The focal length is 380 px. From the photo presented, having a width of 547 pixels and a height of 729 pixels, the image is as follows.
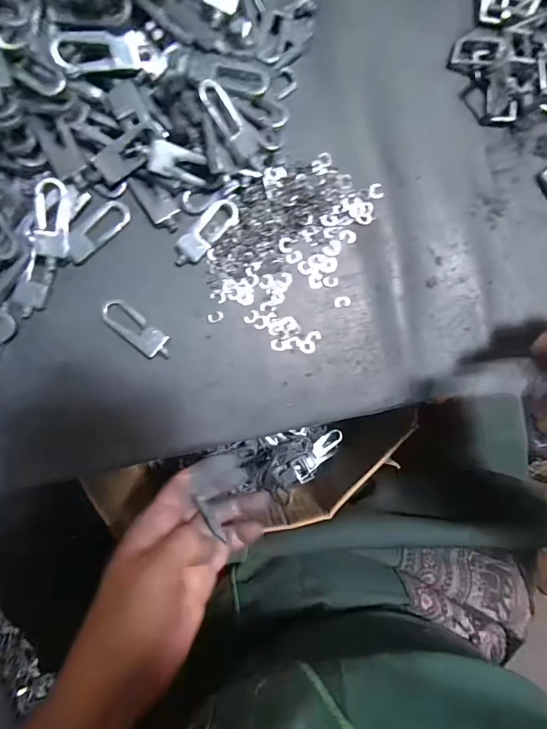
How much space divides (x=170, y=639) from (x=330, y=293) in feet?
0.717

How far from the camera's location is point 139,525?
0.234m

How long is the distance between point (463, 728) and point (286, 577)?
15.4cm

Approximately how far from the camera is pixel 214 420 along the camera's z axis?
0.211 meters

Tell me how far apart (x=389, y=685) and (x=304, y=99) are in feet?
1.027

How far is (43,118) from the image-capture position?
0.186 metres

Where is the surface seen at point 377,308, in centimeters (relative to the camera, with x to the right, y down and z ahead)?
(6.1, -3.3, 22.2)

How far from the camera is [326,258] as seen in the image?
219 millimetres

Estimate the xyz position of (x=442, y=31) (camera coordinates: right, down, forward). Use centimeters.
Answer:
(9.9, -19.5, 22.2)

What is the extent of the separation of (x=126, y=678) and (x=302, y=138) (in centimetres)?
30.6

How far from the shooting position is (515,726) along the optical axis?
175mm

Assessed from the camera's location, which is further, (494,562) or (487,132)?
(494,562)

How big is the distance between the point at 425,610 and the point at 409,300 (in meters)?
0.249

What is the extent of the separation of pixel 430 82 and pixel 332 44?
6.1 centimetres

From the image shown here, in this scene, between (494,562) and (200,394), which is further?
(494,562)

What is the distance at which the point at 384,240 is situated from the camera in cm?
22.1

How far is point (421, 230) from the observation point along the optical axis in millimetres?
225

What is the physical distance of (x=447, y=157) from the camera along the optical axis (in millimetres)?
226

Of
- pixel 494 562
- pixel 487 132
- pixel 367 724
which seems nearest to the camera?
pixel 367 724

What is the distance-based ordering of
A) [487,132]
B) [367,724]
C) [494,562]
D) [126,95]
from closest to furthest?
[367,724] → [126,95] → [487,132] → [494,562]

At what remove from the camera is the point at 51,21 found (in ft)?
0.570

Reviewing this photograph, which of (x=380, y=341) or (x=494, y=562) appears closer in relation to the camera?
(x=380, y=341)

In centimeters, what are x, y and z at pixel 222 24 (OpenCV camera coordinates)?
(-2.5, -16.8, 18.7)
